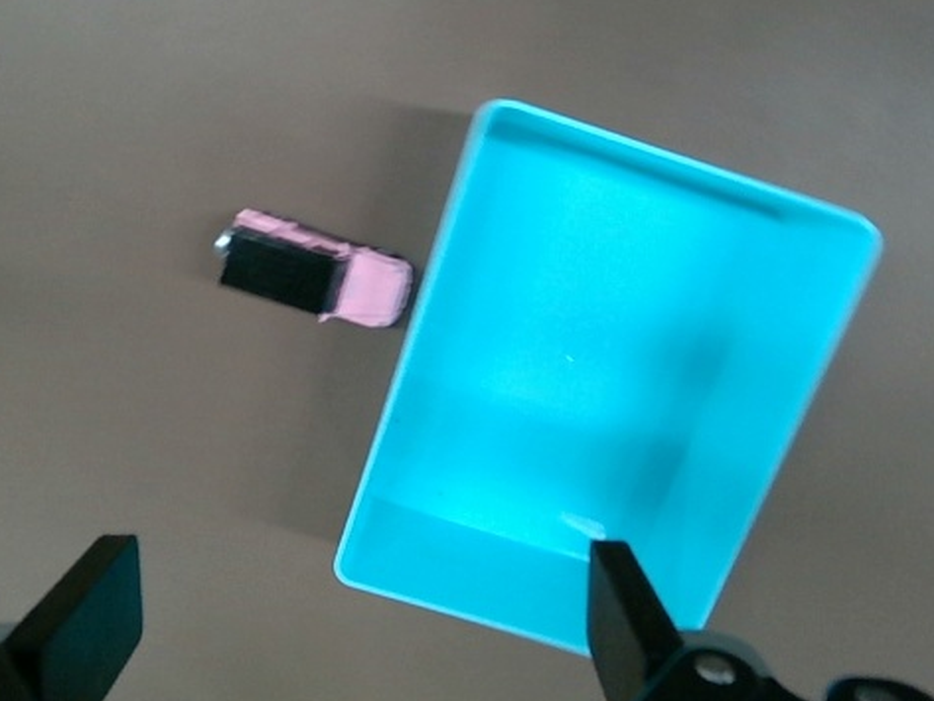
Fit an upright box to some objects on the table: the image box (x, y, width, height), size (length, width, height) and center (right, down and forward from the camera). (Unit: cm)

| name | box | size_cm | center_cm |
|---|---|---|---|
| pink and black toy car | [215, 209, 198, 119] | [13.0, 5.3, 4.7] | [-10.3, -5.7, 52.5] |

